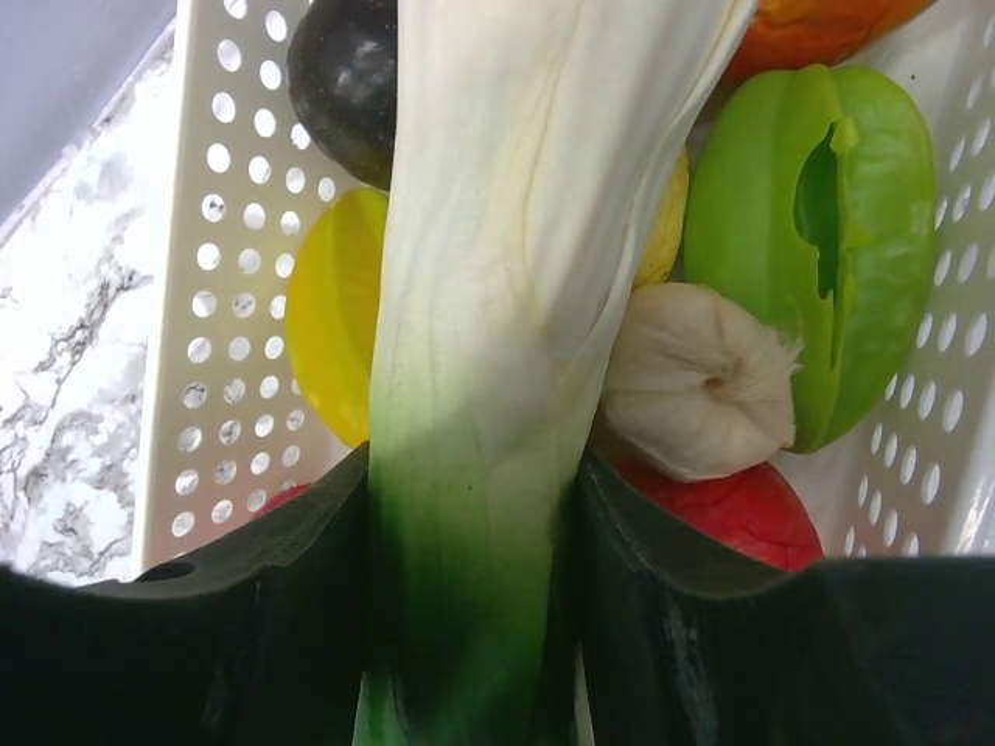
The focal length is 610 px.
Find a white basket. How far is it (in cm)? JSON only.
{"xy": [907, 485], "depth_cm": 13.0}
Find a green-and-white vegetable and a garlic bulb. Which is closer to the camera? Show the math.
Green-and-white vegetable: pixel (548, 112), depth ≈ 9.9 cm
Garlic bulb: pixel (695, 395), depth ≈ 13.8 cm
Depths: 9.9 < 13.8
Closer to the camera: green-and-white vegetable
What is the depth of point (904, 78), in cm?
16.8
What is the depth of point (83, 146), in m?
0.31
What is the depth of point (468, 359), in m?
0.10
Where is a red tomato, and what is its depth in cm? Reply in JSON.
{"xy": [751, 512], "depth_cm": 13.5}
